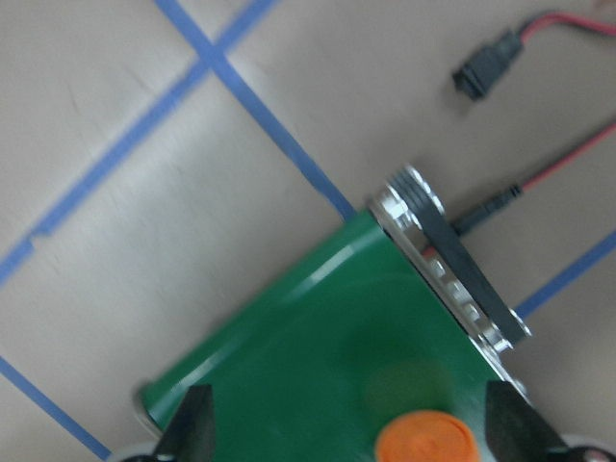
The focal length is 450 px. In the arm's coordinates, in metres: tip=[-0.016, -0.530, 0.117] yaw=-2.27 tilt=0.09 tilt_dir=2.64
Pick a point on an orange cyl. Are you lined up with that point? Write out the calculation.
Orange cyl: at (422, 435)
Spot straight below the gripper: (335, 329)
Error right in the picture ≈ 0.044 m
Error up in the picture ≈ -0.058 m
Picture right, in the arm's axes = (cos(yaw), sin(yaw)) = (cos(-2.27), sin(-2.27)) = (-0.644, -0.765)
Picture up, in the arm's axes = (-sin(yaw), cos(yaw)) = (0.765, -0.644)
Move = error right × picture right + error up × picture up = 0.044 × (-0.644, -0.765) + (-0.058) × (0.765, -0.644) = (-0.073, 0.004) m
Target = tip + move = (-0.016, -0.530) + (-0.073, 0.004) = (-0.089, -0.526) m
Distance to move = √((-0.073)² + 0.004²) = 0.073 m
Lined up (within 0.02 m)? 0.073 ≥ 0.02, so no
